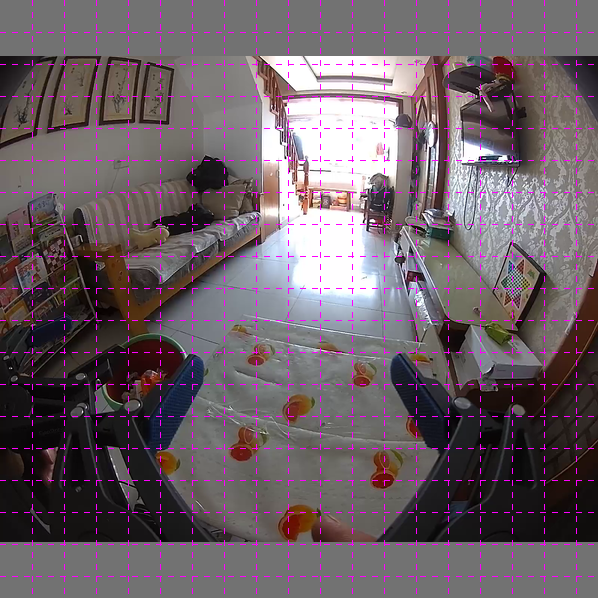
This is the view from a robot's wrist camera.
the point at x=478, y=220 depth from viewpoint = 44.3 inches
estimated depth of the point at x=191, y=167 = 88.1 inches
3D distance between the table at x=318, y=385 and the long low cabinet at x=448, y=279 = 37.7 inches
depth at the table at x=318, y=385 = 18.0 inches
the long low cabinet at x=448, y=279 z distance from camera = 39.7 inches
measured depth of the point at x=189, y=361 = 3.9 inches
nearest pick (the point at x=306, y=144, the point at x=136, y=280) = the point at x=136, y=280
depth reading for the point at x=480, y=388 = 18.3 inches
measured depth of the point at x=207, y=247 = 63.6 inches
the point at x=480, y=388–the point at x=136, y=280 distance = 61.6 inches
